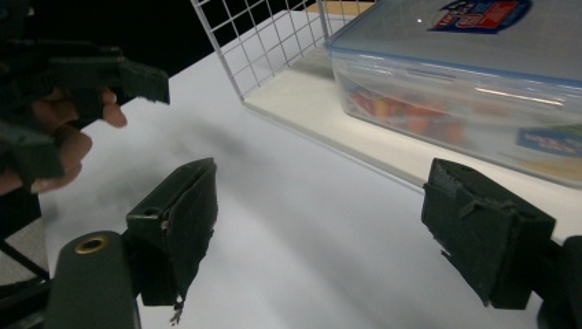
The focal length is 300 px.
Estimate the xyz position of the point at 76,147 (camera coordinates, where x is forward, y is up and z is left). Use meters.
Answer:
(0.227, 0.013, 0.164)

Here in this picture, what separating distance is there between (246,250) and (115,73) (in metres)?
0.160

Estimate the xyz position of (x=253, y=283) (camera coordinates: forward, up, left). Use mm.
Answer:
(198, -79, 25)

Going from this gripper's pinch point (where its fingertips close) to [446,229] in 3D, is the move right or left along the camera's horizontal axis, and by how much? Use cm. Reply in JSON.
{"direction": "right", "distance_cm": 3.6}

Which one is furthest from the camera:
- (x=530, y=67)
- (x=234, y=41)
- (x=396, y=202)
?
(x=234, y=41)

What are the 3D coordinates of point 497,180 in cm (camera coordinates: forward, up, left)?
(18.6, -1.0, -13.0)

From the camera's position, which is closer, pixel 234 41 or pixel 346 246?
pixel 346 246

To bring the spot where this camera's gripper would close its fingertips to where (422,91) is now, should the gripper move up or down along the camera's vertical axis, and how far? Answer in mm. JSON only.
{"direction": "up", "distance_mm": 53}

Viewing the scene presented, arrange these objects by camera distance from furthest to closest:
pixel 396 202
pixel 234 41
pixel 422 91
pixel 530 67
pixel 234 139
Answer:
pixel 234 41 > pixel 234 139 > pixel 396 202 > pixel 422 91 > pixel 530 67

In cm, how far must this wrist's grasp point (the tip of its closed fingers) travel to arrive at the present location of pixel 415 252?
10.8

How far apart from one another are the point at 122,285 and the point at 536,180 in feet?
0.713

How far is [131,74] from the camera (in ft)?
0.708

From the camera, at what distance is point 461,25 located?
19.1 cm

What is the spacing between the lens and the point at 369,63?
0.207 metres

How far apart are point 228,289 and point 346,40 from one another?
0.201 metres

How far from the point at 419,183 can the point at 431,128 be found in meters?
0.039

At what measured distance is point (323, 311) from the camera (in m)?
0.173

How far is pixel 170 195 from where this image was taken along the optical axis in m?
0.071

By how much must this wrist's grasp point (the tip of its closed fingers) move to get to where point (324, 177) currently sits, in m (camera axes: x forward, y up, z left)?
(0.135, -0.005, -0.019)

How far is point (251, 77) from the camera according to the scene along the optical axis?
0.410 metres

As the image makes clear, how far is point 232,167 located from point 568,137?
0.793 ft

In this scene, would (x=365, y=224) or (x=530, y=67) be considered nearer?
(x=530, y=67)

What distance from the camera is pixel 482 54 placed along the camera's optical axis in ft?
0.538

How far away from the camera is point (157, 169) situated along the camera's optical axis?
1.062 feet

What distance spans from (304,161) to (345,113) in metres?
0.060

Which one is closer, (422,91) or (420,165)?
(422,91)

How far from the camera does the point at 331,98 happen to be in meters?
0.302
